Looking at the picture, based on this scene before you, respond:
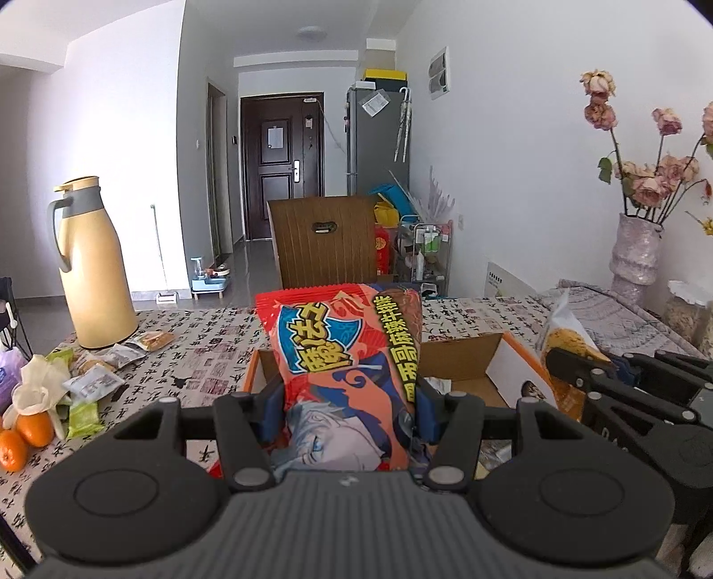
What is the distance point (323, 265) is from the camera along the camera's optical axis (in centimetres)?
120.0

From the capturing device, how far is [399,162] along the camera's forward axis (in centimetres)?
289.8

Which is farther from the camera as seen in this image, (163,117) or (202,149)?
(202,149)

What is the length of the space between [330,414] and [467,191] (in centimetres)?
191.6

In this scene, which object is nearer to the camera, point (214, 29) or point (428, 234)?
point (428, 234)

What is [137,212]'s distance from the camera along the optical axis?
2.333 meters

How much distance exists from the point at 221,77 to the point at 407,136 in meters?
2.383

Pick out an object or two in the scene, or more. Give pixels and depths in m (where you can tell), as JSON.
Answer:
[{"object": "pet water feeder", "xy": [209, 285]}, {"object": "wooden dining chair", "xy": [323, 243], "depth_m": 1.185}, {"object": "counter", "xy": [214, 352], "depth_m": 0.510}, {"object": "grey fridge", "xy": [378, 138], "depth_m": 2.792}, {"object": "yellow thermos jug", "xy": [96, 267], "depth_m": 0.462}]

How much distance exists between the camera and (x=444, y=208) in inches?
85.12

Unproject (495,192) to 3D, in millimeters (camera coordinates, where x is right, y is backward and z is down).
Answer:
(714, -1473, -519)

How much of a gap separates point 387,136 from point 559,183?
6.994ft

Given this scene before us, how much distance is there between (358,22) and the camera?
263.8 centimetres

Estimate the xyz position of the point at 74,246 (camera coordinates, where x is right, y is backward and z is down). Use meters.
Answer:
(-0.479, -0.425, -0.090)

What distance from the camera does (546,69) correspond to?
883mm

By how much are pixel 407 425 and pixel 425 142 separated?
2690mm

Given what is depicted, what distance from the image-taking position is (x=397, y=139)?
110.44 inches

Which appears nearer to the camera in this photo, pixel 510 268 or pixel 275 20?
pixel 510 268

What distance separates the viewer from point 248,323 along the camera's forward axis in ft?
1.998
